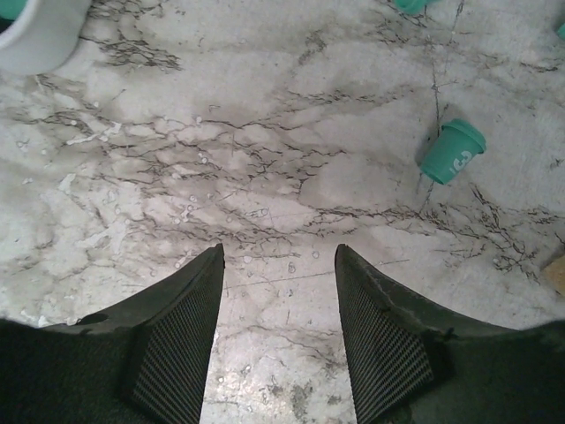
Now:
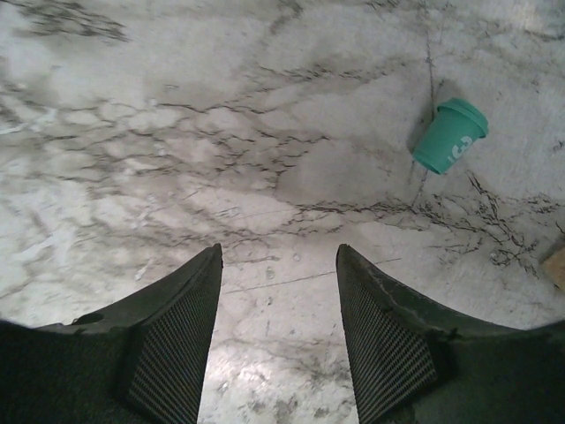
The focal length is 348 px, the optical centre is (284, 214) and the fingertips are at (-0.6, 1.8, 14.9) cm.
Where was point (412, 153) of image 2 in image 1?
[420, 166]
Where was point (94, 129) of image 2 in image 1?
[149, 140]
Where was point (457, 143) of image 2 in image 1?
[458, 157]
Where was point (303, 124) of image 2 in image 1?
[324, 140]
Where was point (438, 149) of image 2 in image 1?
[441, 162]
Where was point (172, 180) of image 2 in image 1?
[211, 184]
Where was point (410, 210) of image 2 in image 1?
[417, 217]
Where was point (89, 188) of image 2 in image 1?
[142, 188]
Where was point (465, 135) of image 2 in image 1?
[465, 150]
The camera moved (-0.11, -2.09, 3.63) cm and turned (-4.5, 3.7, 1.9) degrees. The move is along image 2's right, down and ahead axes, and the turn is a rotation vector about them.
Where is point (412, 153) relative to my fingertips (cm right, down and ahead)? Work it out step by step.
Match in image 1: (420, 166)
Lens distortion: small
Without the rotation = (420, 166) rotated by (4.5, -3.7, -1.9) degrees = (394, 135)
Disparity in x = 394 − 412 = -18 px
Pixels from centre = 394 − 284 = 110 px
Depth = (focal length × move right − pixels from centre × move ahead) ÷ disparity = (348 × (-0.11) − 110 × 3.63) ÷ (-18) = (-38.28 − 399.3) ÷ (-18) = -437.58 ÷ (-18) = 24.3 cm
Right of the camera = (x − centre x) × depth ÷ focal length = (412 − 284) × 24.3 ÷ 348 = 8.9 cm
Down from the camera = (y − centre y) × depth ÷ focal length = (153 − 214) × 24.3 ÷ 348 = -4.3 cm
Offset = (right, down, depth) − fingertips = (8.9, -4.3, 24.3) − (-0.6, 1.8, 14.9) = (9.5, -6.1, 9.4) cm
Is that point where the fingertips would close? no
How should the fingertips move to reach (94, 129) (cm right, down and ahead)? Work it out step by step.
Match in image 1: (149, 140)
Lens distortion: small, but the point shifts too little to triangulate reliably
Depth ≈ 23.3 cm
Right of the camera ≈ -12.9 cm
Down from the camera ≈ -5.7 cm
Offset = (right, down, depth) − fingertips = (-12.9, -5.7, 23.3) − (-0.6, 1.8, 14.9) = (-12.3, -7.5, 8.4) cm
Is that point where the fingertips would close? no
